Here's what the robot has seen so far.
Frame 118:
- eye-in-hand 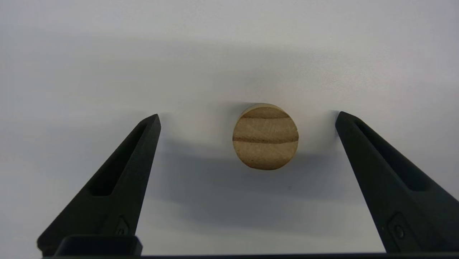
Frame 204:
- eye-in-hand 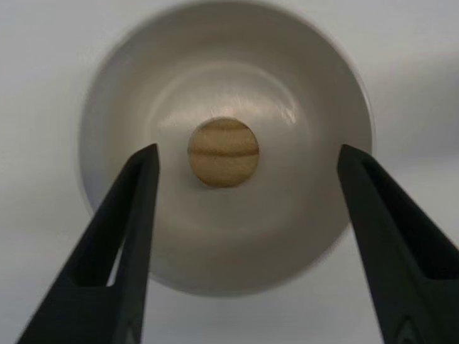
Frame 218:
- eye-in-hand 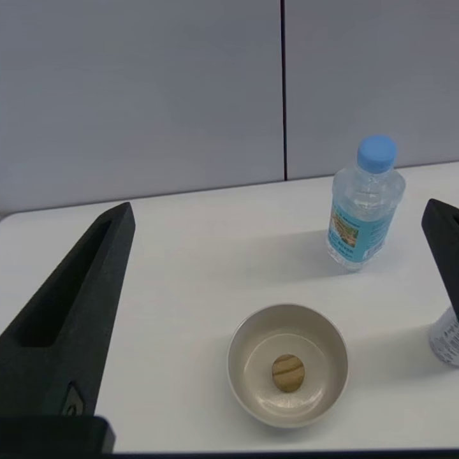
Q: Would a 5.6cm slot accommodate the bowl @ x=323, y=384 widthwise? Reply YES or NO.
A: NO
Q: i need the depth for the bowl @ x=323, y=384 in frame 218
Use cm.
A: The depth of the bowl @ x=323, y=384 in frame 218 is 41.3cm.
